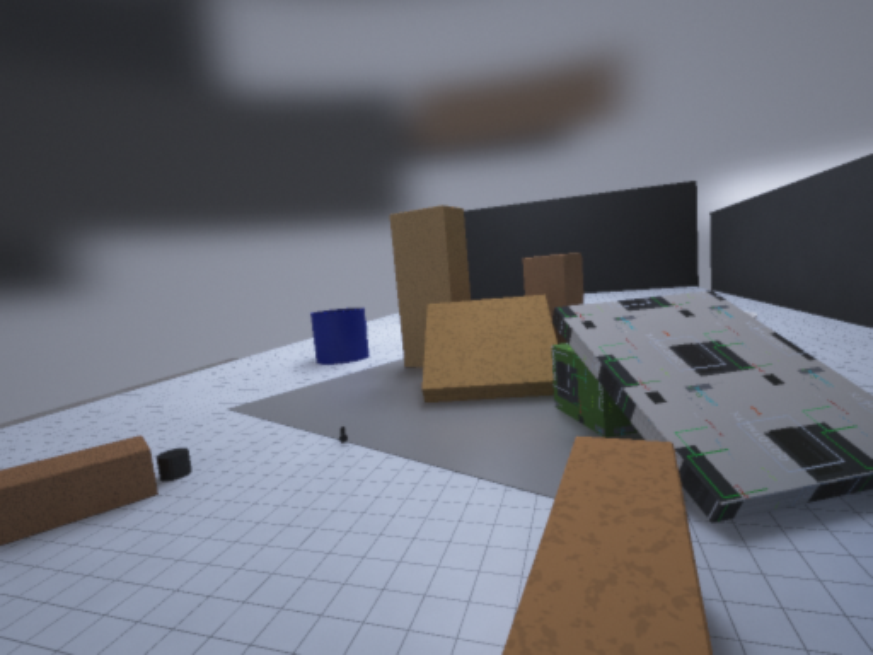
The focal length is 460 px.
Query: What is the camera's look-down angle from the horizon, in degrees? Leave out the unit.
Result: 7
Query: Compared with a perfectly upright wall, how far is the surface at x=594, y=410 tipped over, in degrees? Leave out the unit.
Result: 0
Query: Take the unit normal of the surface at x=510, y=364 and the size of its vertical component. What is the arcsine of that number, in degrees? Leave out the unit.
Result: 56
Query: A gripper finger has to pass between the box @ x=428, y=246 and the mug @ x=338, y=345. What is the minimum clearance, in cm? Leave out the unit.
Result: 10.7
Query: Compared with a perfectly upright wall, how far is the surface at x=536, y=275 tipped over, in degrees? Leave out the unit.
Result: 0
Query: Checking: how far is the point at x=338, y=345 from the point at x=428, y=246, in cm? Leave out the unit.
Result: 22.0
